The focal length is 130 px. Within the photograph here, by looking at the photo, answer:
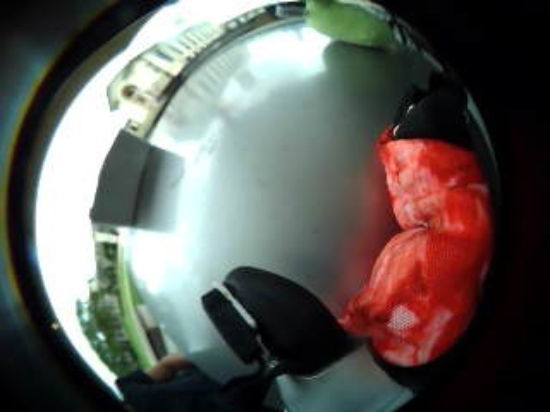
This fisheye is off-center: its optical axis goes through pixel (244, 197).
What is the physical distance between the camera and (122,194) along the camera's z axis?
0.310 metres

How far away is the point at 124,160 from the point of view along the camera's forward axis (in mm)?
317

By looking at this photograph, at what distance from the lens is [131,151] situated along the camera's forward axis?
13.20 inches
